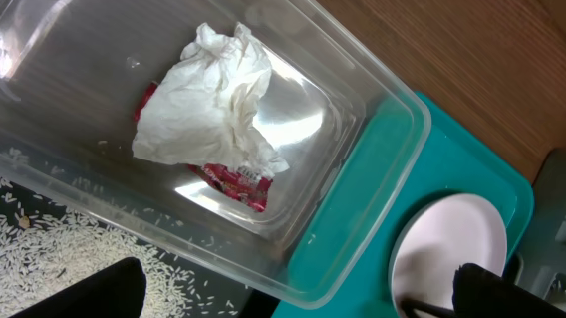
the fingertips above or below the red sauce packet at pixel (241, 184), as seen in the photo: below
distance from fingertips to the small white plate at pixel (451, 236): 15 inches
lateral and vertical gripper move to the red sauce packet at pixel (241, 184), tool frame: 2 inches to the left, then 3 inches down
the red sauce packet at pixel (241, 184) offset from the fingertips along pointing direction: 7 inches
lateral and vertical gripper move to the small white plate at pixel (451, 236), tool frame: 8 inches to the right, then 8 inches down
